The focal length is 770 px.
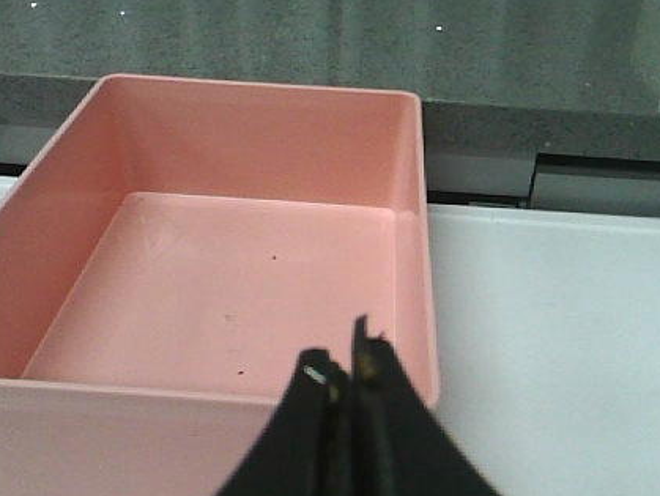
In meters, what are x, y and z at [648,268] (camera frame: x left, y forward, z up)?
(-0.234, 0.576, -0.015)

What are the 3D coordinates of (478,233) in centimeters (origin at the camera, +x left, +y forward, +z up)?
(-11.5, 60.5, 1.1)

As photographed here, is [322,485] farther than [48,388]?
No

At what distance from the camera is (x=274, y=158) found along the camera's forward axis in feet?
1.978

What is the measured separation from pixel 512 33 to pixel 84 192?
417 mm

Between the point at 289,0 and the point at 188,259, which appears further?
the point at 289,0

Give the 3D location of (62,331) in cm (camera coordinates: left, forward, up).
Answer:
(16.8, 49.4, -5.2)

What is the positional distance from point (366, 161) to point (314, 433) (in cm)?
51.9

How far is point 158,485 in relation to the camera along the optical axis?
36.2 centimetres

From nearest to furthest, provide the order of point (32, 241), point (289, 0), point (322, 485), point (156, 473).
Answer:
point (322, 485) < point (156, 473) < point (32, 241) < point (289, 0)

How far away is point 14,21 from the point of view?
685 mm

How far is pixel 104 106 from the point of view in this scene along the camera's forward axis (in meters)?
0.569

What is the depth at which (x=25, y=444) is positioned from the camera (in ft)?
1.149

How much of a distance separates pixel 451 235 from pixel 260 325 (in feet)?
0.586

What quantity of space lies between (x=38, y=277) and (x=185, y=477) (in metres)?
0.184

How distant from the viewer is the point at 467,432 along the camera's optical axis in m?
0.445

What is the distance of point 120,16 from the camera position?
708 mm

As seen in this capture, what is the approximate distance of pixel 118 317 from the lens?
0.506 meters

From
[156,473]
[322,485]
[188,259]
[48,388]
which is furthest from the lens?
[188,259]

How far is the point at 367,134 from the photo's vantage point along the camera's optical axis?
586 mm

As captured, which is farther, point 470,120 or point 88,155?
point 470,120

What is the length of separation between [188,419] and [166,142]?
31.9 centimetres

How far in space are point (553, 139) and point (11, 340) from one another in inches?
16.02
